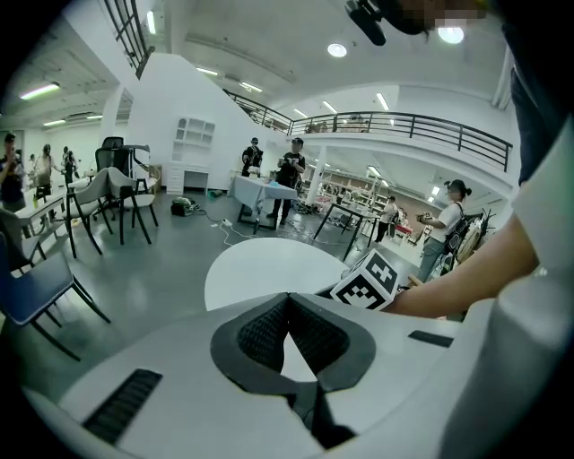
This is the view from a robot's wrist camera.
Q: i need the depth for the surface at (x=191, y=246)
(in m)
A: I'd say 1.378 metres.
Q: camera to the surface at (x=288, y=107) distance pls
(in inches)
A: Close to 273.5 inches.
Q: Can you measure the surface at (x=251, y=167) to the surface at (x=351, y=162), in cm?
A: Estimated: 504.1 centimetres.
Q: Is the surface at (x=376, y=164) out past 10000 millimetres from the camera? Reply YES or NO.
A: NO
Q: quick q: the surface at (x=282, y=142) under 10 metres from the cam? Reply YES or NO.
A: YES
